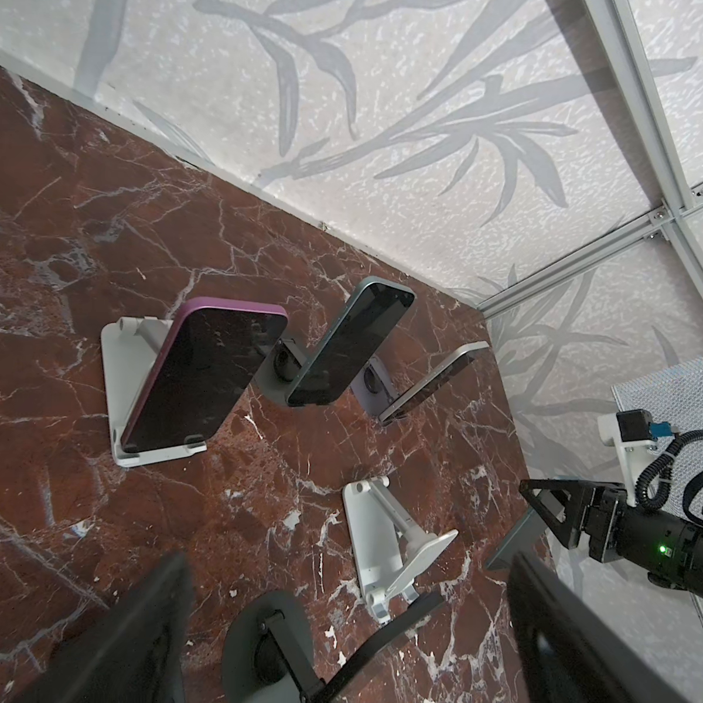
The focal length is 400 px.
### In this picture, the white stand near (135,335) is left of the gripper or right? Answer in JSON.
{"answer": "left"}

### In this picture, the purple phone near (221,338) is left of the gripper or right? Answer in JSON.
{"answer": "left"}

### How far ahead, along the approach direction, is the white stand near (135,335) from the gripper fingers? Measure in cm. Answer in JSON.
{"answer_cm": 23.8}

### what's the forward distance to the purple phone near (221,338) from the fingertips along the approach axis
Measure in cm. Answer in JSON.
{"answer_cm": 15.7}

